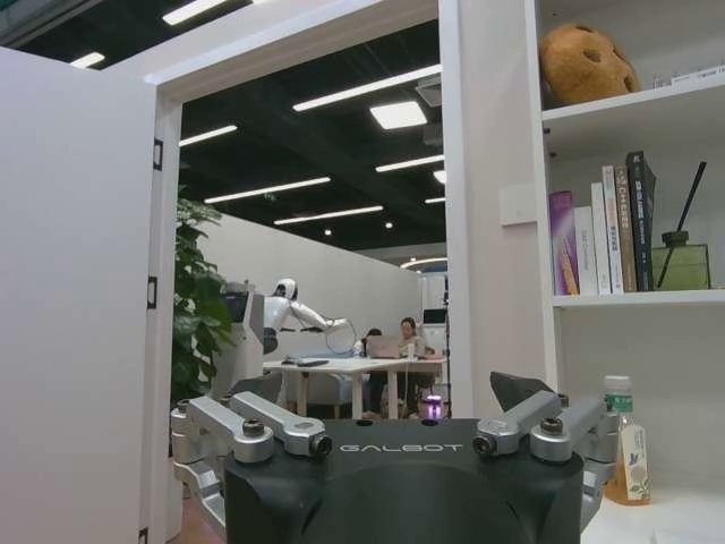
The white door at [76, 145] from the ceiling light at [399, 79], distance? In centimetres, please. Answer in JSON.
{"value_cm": 374.0}
